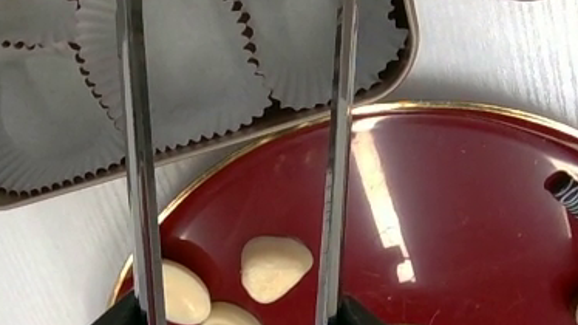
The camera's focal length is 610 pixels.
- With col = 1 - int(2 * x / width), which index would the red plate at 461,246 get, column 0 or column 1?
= column 0
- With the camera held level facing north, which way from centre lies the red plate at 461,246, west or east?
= east
